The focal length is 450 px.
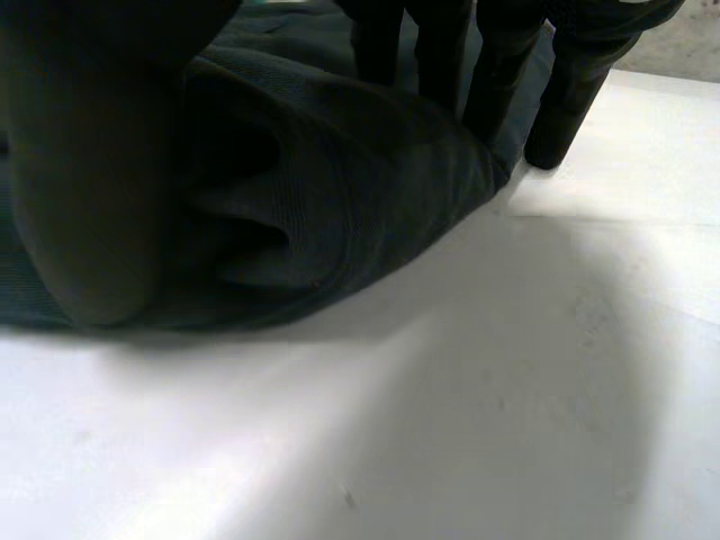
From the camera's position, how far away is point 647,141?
0.233m
